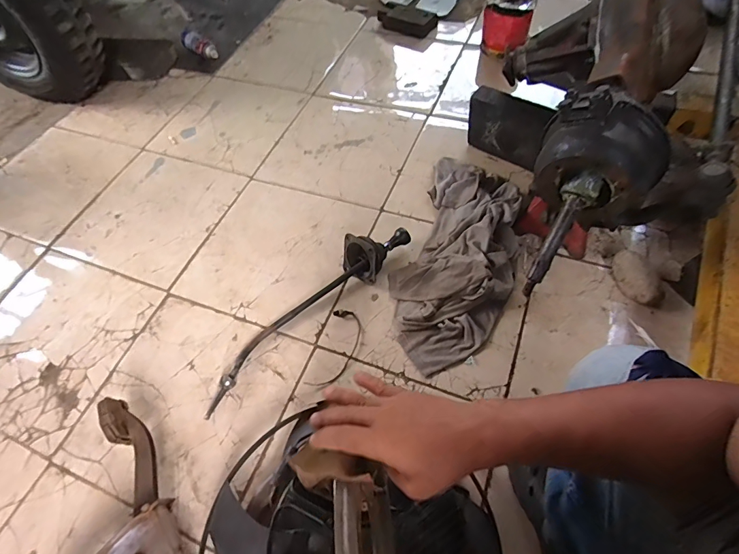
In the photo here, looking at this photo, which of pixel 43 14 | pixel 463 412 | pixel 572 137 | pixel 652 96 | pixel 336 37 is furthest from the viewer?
pixel 336 37

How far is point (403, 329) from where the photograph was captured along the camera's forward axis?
891 mm

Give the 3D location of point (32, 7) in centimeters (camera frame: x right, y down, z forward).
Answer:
(-84.5, -67.6, 103.1)

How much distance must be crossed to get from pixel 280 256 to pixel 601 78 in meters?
0.747

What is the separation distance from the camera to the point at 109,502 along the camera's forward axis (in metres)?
0.761

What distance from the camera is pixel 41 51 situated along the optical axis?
45.05 inches

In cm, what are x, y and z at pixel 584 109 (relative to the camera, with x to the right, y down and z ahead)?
(32.1, -25.0, 61.5)

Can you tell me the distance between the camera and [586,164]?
0.621 m

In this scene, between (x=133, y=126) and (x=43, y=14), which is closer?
(x=43, y=14)

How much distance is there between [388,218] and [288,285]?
30.4 centimetres

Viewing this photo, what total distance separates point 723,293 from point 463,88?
0.945m

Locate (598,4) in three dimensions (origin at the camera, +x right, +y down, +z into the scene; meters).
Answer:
(0.441, -0.525, 0.792)

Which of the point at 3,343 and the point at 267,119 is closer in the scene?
the point at 3,343

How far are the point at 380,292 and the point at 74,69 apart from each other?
44.50 inches

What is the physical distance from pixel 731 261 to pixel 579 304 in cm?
25.8

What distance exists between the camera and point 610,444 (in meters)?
0.315

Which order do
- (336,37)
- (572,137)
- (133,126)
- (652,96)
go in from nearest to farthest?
(572,137) < (652,96) < (133,126) < (336,37)

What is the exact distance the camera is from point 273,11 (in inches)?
60.75

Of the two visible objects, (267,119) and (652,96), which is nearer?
(652,96)

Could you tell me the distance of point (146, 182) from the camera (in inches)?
46.04

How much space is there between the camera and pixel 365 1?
154.4 cm

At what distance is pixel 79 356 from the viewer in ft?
3.035

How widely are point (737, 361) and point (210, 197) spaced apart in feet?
3.831
